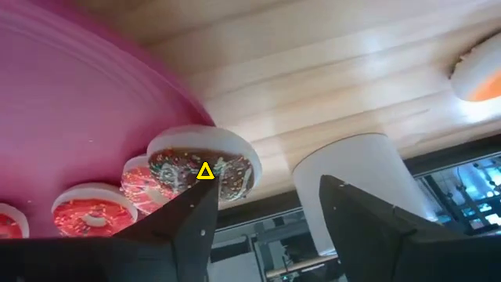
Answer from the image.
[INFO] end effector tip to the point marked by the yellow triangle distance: 1.2 inches
